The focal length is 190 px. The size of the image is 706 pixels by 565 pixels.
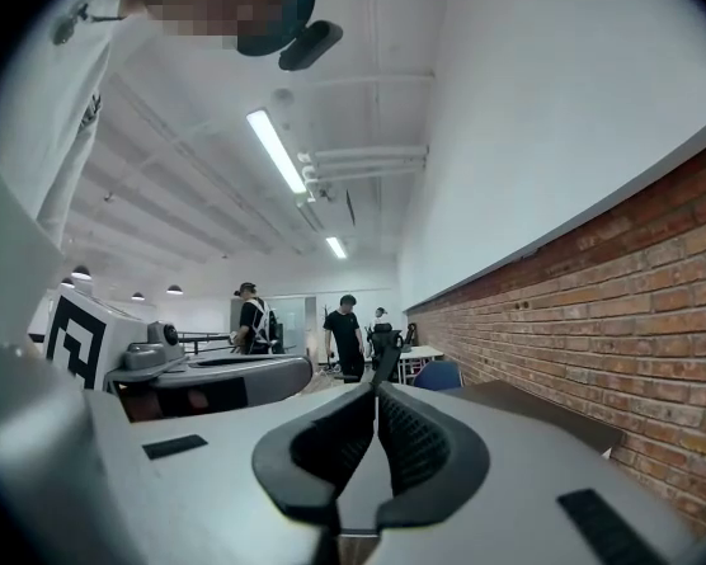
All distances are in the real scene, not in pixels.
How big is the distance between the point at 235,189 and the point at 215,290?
3902mm

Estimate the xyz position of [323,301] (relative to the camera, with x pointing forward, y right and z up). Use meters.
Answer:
(5.793, -0.901, -0.571)

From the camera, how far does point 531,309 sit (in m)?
0.703

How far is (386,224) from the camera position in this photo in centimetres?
403.6

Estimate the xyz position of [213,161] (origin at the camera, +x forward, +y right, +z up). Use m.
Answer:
(2.399, -2.152, 1.826)

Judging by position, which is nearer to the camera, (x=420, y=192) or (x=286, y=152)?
(x=286, y=152)

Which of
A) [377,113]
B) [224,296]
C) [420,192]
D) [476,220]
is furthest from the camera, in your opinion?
[224,296]

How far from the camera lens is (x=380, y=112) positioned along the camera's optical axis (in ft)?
5.419

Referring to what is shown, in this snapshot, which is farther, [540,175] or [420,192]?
[420,192]

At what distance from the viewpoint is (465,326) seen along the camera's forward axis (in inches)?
58.85

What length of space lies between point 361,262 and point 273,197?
3.139m

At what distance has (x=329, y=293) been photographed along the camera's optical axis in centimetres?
579.4

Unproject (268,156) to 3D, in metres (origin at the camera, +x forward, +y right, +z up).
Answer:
(2.482, -1.264, 1.826)

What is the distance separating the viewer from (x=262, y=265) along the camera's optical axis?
19.755ft

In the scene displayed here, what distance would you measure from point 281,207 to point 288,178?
1725 millimetres

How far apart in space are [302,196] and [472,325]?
2.623 m

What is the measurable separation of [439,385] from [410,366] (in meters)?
0.895

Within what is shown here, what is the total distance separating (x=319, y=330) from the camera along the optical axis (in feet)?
18.752

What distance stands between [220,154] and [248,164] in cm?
44.5

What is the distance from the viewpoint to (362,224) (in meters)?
4.180

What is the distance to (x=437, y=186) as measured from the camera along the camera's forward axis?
1.623m

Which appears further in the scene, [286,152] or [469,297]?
[286,152]

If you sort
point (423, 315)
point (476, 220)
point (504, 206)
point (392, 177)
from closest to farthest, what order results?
point (504, 206) < point (476, 220) < point (392, 177) < point (423, 315)
